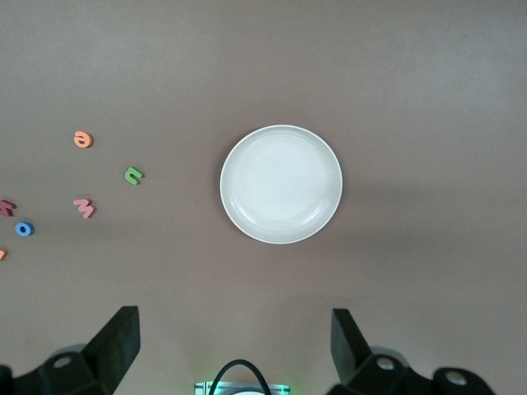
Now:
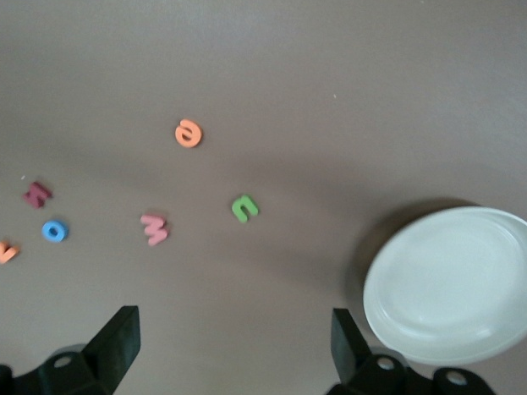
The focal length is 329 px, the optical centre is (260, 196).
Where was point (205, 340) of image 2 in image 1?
[146, 278]
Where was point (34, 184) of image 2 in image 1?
[2, 202]
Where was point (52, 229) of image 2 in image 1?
[22, 227]
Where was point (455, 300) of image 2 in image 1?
[292, 195]
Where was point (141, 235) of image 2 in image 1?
[78, 214]
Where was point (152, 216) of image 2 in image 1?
[80, 199]
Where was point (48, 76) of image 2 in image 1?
out of view
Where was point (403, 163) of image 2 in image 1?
[216, 116]
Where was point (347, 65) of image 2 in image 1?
[157, 69]
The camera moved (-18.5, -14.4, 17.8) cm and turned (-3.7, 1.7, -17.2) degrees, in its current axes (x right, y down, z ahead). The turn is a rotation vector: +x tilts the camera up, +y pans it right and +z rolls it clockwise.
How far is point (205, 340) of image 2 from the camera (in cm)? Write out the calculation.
In image 1: (146, 278)
Lens distortion: small
Without the rotation = (146, 278) rotated by (3.7, -1.7, 17.2) degrees = (120, 218)
Disparity in y = 218 - 340 = -122 px
Pixels from centre = 218 - 196 = 22 px
Depth = (focal length * move down - pixels from centre * move ahead) / disparity = (329 * (-14.4) - 22 * 17.8) / (-122) = (-4737.6 - 391.6) / (-122) = -5129.2 / (-122) = 42.0 cm
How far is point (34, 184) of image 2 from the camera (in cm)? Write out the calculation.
In image 1: (2, 202)
Lens distortion: small
Without the rotation = (2, 202) rotated by (3.7, -1.7, 17.2) degrees = (-3, 100)
Disparity in y = 100 - 184 = -84 px
Pixels from centre = 100 - 196 = -96 px
Depth = (focal length * move down - pixels from centre * move ahead) / disparity = (329 * (-14.4) - (-96) * 17.8) / (-84) = (-4737.6 - (-1708.8)) / (-84) = -3028.8 / (-84) = 36.1 cm
